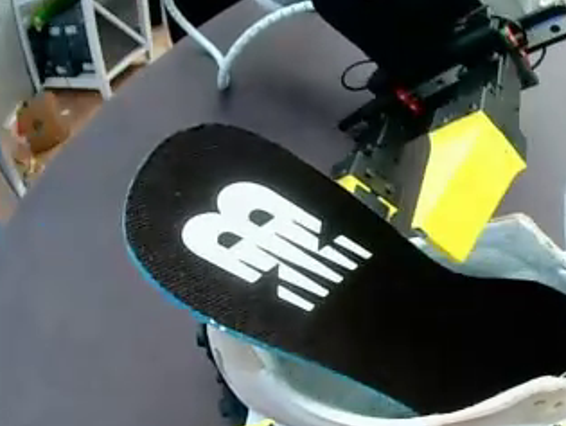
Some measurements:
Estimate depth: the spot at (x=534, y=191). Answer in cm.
I'd estimate 28.9 centimetres.
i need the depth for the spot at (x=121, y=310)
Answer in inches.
9.5 inches.
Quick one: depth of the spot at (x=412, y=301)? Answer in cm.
I'd estimate 10.9 centimetres.
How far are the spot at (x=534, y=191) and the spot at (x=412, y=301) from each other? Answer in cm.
Around 26.3 centimetres.
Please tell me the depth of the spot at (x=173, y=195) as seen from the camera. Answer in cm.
Somewhere near 8.8 centimetres.
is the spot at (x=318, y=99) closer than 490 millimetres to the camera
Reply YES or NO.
YES.
